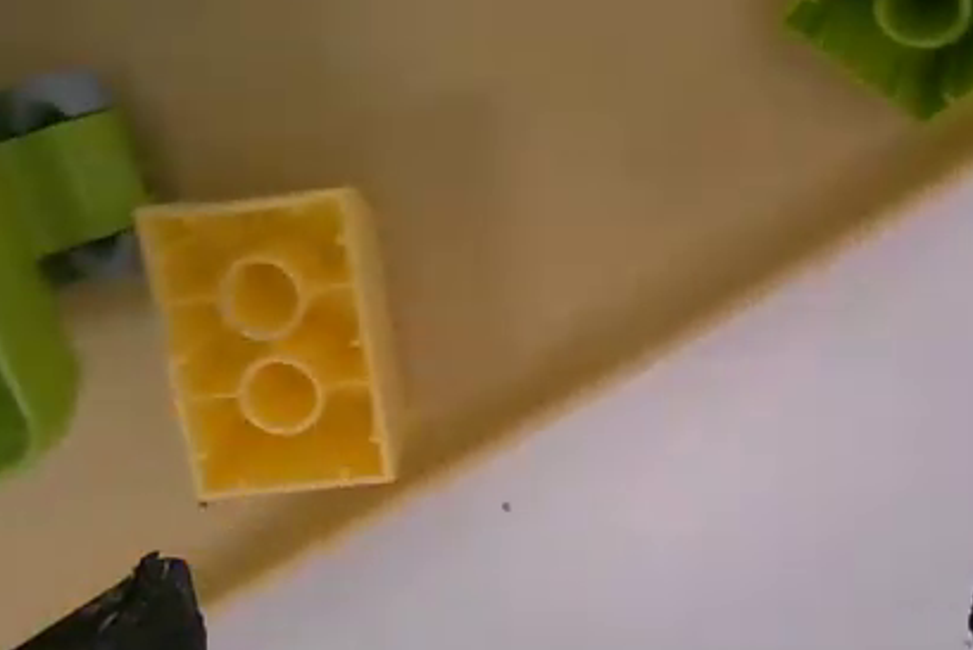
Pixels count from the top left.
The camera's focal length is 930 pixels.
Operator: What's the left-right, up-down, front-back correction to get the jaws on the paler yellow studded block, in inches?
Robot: 1.9 inches to the left / 0.2 inches up / 2.4 inches forward
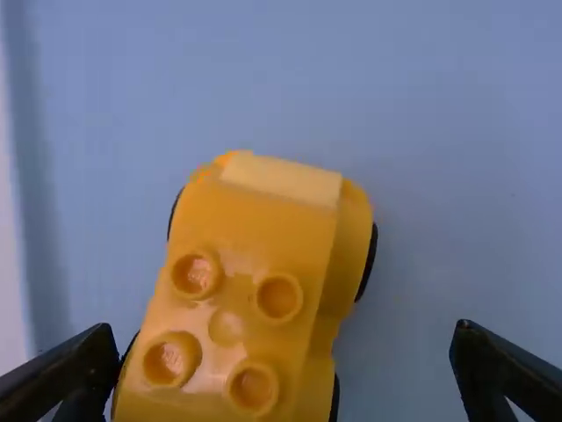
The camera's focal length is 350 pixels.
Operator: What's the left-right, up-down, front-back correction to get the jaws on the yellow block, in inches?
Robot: 0.4 inches to the left / 1.0 inches up / 0.6 inches back
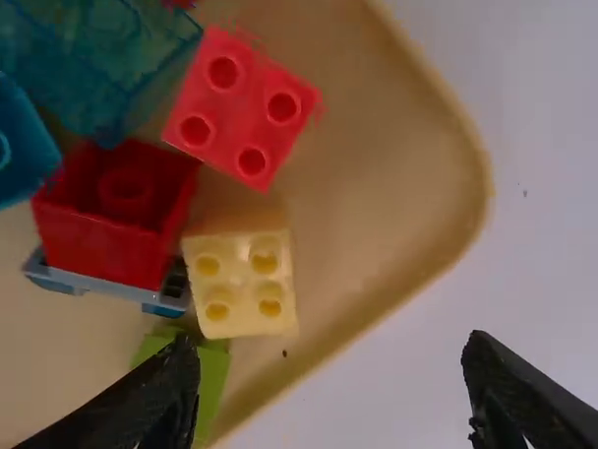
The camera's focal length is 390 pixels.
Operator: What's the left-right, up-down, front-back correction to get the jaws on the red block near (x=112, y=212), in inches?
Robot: 2.2 inches to the left / 1.1 inches up / 0.9 inches forward
